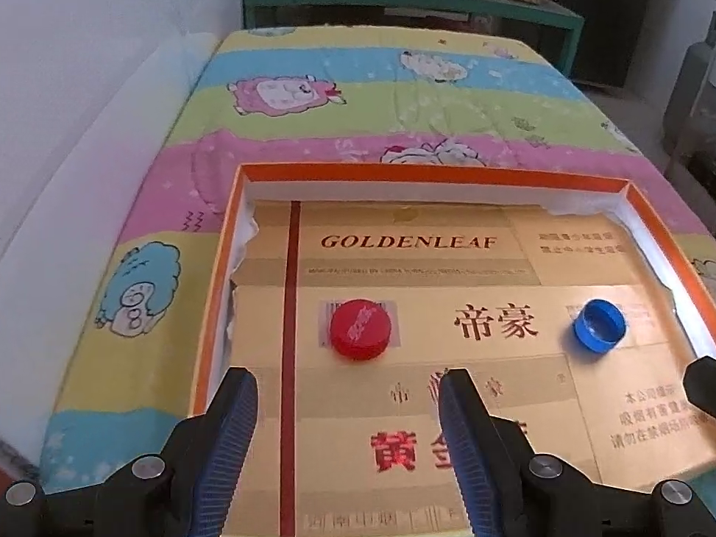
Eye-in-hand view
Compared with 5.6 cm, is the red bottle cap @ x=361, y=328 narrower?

Yes

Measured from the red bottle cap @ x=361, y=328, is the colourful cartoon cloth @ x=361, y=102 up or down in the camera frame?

Up

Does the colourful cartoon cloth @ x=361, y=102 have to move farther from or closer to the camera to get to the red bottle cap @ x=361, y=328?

Closer

